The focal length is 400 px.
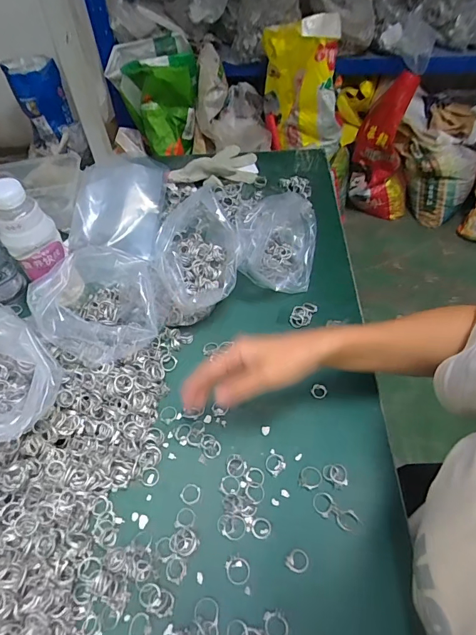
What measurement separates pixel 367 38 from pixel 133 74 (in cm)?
91.4

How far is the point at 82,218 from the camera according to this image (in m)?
0.689

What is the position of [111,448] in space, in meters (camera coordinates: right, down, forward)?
(-0.145, 0.150, 0.452)

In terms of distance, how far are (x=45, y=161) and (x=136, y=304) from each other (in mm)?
414

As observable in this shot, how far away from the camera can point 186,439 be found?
47.1cm

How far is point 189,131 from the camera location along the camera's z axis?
1.633m

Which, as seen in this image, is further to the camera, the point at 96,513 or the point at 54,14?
the point at 54,14

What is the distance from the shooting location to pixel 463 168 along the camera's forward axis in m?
1.663

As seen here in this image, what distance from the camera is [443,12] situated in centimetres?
148.1

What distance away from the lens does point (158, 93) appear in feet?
5.028

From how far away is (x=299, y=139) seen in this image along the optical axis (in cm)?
163.5

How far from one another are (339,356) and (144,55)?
1698 mm

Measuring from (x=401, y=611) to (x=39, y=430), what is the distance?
1.314 feet

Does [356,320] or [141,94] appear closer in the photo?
[356,320]

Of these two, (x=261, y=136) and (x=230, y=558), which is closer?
(x=230, y=558)

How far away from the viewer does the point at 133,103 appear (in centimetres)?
159.7

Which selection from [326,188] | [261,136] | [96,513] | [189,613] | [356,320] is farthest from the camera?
[261,136]

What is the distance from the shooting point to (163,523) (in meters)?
0.418

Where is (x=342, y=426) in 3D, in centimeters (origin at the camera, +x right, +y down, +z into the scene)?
(12.5, 13.1, 47.6)

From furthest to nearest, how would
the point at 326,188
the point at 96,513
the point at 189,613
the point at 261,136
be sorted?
the point at 261,136
the point at 326,188
the point at 96,513
the point at 189,613

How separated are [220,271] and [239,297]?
0.181ft

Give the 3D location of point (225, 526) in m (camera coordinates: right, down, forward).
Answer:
(-0.013, 0.217, 0.411)

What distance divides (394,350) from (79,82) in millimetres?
670
